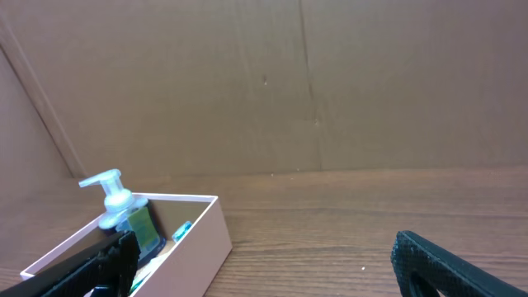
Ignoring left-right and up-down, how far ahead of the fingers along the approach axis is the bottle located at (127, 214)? 27.2 centimetres in the pointing direction.
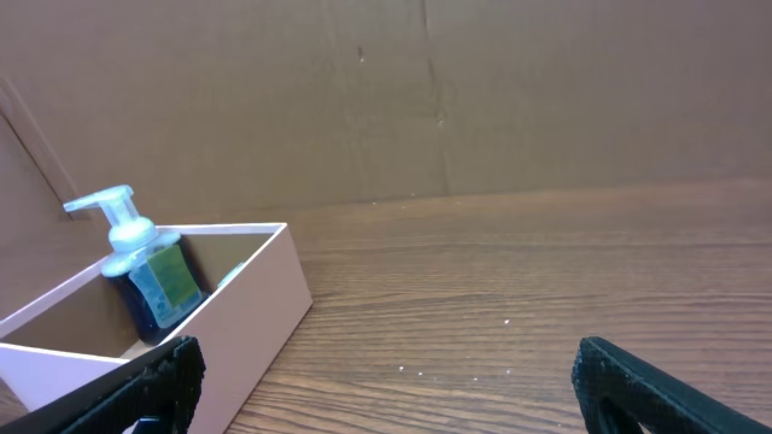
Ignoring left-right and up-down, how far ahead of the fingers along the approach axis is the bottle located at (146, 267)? 27.2 centimetres in the pointing direction.
